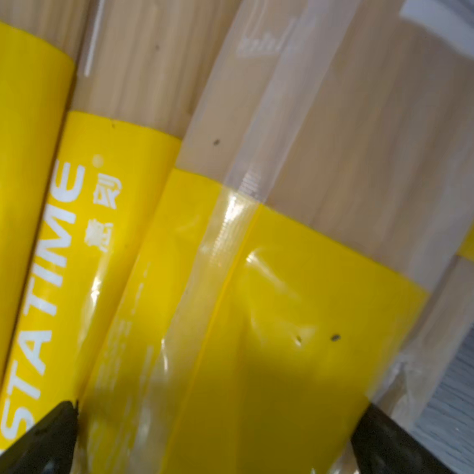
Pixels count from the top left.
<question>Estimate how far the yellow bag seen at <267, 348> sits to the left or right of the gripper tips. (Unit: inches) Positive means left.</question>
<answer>-0.5</answer>
